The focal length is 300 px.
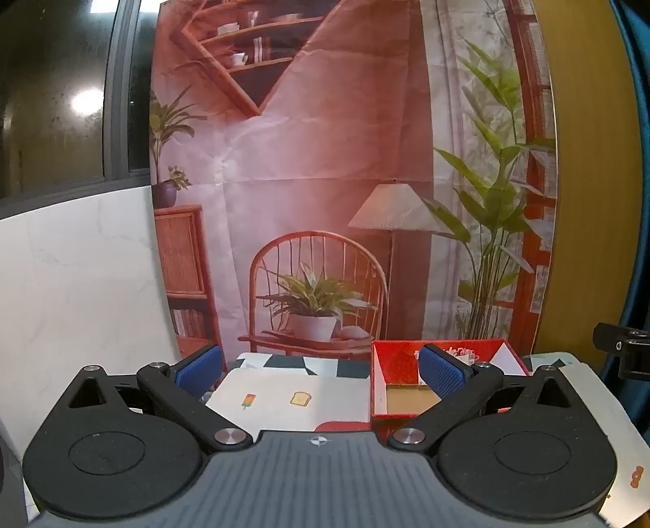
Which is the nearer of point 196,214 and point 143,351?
point 196,214

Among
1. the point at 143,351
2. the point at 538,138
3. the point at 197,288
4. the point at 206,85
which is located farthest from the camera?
the point at 143,351

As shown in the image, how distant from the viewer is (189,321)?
974 millimetres

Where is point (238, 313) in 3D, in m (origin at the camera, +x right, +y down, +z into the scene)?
(-0.255, 0.125, 0.936)

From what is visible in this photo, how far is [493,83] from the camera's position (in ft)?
1.938

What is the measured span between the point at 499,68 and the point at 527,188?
0.345 meters

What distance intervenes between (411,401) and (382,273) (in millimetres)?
359

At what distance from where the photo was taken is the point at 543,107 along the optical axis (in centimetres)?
57.1

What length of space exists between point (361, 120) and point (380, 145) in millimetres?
82

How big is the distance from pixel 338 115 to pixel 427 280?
19.69 inches

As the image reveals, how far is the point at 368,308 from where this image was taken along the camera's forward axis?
0.859 m

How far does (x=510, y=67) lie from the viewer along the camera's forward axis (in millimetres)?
560

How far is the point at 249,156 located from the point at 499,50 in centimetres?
78.4

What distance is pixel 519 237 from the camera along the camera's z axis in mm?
707

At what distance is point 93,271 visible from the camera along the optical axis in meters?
0.886

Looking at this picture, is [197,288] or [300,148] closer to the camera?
[300,148]

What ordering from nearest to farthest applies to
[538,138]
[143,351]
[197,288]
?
[538,138] → [197,288] → [143,351]

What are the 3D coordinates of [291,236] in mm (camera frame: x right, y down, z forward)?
(-75, -104, 829)

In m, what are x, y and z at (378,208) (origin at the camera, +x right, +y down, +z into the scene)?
(0.154, -0.170, 0.763)

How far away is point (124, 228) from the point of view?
3.134 feet

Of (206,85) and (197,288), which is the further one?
(197,288)

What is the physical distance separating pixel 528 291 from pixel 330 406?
2.145 feet

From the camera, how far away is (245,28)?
2.105ft
